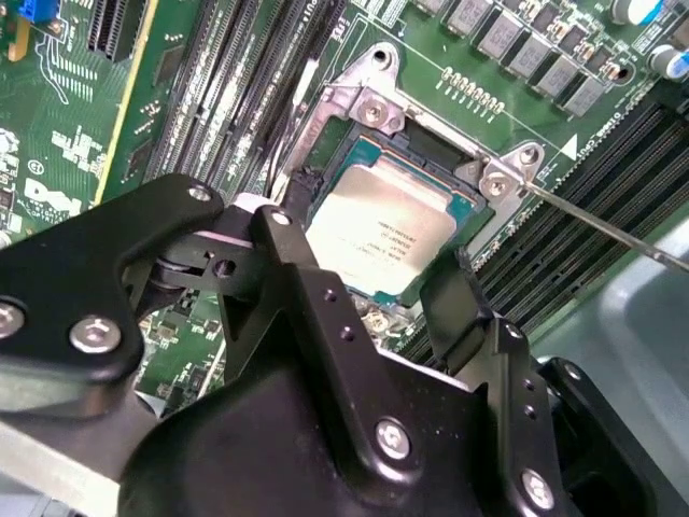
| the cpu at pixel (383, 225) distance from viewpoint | 5.6 inches |
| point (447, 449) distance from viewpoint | 2.9 inches |
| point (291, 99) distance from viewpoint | 5.0 inches |
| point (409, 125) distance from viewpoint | 5.1 inches |
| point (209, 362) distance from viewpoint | 7.8 inches |
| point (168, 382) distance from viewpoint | 8.2 inches |
